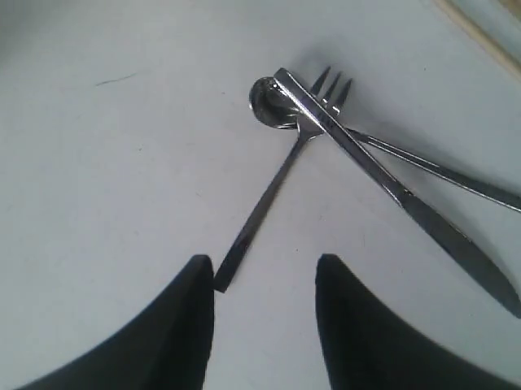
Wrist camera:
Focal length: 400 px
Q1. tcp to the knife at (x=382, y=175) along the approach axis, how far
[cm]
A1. About 13.6 cm.

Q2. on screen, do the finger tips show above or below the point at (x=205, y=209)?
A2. Below.

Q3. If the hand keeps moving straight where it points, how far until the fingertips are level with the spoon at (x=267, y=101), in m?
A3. About 0.149 m.

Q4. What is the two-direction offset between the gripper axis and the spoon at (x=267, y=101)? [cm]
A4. Right: 0.3 cm, then up: 2.8 cm.

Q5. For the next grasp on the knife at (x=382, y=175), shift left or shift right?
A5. Right.

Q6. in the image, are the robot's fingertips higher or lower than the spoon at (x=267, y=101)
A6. Lower.

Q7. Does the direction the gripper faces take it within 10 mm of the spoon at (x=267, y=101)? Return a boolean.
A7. False

